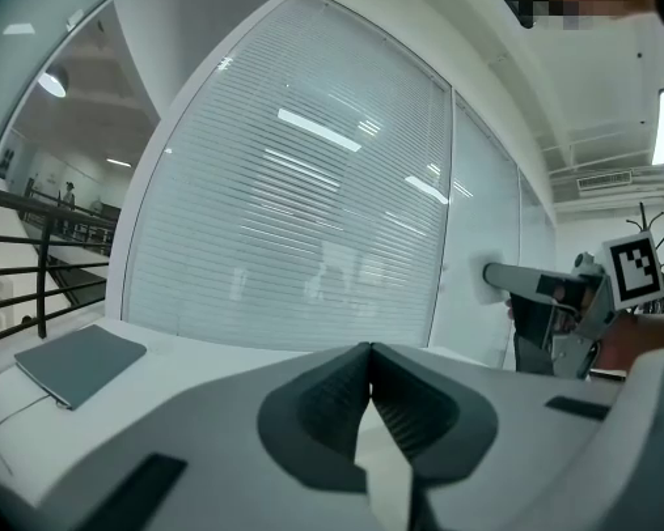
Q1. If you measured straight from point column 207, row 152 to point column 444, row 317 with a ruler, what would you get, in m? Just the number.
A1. 1.110

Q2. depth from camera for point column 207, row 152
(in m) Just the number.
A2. 0.469

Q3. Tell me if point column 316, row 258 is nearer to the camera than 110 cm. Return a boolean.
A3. True

